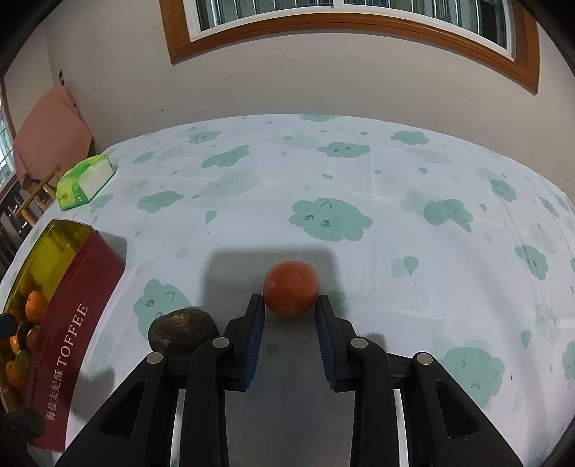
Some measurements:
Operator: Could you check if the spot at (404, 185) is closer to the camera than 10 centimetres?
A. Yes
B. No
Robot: B.
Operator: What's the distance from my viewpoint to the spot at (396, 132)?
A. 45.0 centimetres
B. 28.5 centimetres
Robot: B.
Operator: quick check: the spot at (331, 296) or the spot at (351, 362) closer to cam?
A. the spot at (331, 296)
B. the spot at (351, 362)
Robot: B.
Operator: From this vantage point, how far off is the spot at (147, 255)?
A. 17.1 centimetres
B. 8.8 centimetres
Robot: A.
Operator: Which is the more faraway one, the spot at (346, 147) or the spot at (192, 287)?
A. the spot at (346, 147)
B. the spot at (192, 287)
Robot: A.
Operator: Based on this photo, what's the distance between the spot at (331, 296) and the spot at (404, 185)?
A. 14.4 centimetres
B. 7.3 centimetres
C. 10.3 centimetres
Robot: A.
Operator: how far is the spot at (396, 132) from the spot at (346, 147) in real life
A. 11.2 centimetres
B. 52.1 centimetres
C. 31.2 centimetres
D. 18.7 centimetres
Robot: A.
